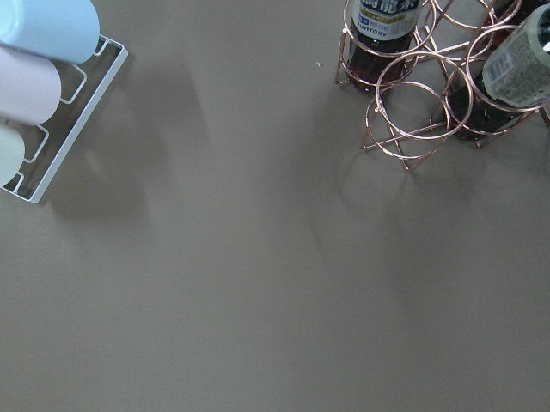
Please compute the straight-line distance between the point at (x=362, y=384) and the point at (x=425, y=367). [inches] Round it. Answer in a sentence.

The actual distance between the point at (x=362, y=384) and the point at (x=425, y=367) is close to 3 in.

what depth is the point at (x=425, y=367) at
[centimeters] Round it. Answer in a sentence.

The range from the camera to the point at (x=425, y=367) is 42 cm.

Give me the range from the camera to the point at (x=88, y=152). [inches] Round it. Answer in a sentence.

The distance from the camera to the point at (x=88, y=152) is 19 in.

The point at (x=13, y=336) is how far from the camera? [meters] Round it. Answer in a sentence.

In this image, the depth of the point at (x=13, y=336) is roughly 0.45 m.

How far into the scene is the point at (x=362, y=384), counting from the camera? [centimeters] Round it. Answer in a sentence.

The point at (x=362, y=384) appears at a camera distance of 42 cm.

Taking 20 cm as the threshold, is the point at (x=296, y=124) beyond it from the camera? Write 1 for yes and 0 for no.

1

